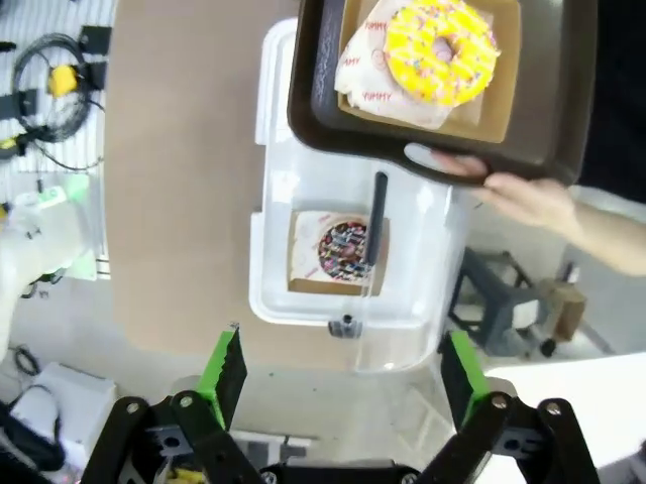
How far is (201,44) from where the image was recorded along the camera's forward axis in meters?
0.448

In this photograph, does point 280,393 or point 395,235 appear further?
point 280,393

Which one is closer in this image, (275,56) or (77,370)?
(275,56)

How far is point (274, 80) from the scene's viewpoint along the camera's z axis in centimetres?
46.1

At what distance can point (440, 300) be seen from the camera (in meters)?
0.587

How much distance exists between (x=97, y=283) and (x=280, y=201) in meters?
1.424

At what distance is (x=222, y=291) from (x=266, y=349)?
0.134 m

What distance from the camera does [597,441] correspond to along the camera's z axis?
891 millimetres

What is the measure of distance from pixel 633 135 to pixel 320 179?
49.4 centimetres

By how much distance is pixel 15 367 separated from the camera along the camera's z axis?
1.662 metres

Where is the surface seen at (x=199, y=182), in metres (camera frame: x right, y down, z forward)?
(-0.186, -0.102, 0.521)

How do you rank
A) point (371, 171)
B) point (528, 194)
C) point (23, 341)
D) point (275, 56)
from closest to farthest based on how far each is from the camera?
point (528, 194), point (275, 56), point (371, 171), point (23, 341)

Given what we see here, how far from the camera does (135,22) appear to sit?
42.5cm

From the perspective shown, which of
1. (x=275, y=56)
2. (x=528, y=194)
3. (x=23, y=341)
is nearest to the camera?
(x=528, y=194)

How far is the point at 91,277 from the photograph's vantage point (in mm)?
703

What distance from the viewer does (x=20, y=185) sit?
61.0 centimetres

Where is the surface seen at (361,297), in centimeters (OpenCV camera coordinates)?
(5.8, 7.5, 57.3)

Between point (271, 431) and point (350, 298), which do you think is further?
point (271, 431)

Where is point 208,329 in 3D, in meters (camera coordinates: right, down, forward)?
(-0.203, 0.138, 0.612)

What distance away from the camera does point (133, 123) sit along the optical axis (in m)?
0.480

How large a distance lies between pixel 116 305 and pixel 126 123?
31.7 centimetres

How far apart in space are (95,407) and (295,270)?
66.33 inches
